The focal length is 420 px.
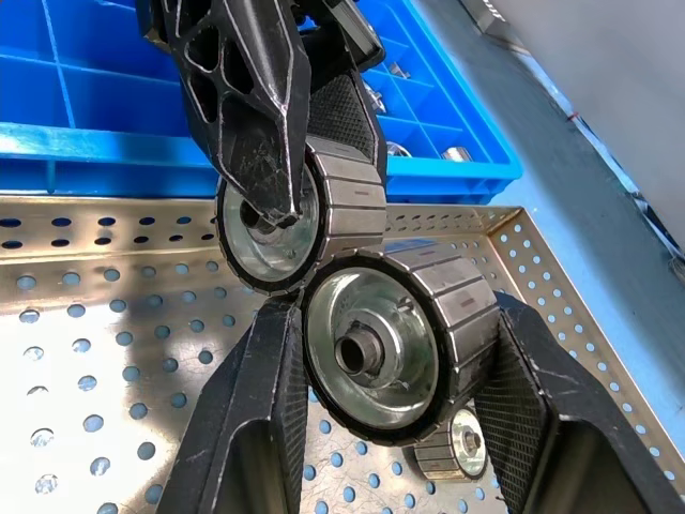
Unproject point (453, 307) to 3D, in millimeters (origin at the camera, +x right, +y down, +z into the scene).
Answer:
(20, 8, 72)

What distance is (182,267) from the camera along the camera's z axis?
0.197 meters

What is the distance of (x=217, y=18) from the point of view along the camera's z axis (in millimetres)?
85

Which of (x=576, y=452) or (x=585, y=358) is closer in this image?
(x=576, y=452)

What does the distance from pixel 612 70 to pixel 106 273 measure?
70.1 cm

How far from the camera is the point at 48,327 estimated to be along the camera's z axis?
158 millimetres

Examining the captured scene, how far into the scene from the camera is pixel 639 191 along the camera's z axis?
1.966 feet

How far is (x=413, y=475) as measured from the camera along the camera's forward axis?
0.205 m

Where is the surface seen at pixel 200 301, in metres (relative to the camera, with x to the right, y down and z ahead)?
(-0.063, 0.020, 0.195)

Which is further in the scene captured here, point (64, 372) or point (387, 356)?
point (64, 372)

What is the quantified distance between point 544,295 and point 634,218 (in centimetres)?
36.2

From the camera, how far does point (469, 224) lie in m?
0.319

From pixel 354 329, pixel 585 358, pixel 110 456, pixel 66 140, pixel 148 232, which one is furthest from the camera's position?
pixel 585 358

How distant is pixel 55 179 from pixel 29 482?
97 mm

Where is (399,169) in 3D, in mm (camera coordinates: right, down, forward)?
(35, -50, 235)

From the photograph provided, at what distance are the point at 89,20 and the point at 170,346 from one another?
15.9cm

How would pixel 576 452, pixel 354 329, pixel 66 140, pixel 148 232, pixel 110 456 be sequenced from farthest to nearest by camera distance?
pixel 148 232 → pixel 110 456 → pixel 66 140 → pixel 354 329 → pixel 576 452

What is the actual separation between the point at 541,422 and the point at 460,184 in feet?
0.802

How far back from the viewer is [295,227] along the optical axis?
3.93 inches

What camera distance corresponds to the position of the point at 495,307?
8.0 cm

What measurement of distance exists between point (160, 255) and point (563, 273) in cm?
27.5

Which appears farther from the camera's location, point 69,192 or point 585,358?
point 585,358

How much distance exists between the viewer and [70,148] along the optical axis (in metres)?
0.126
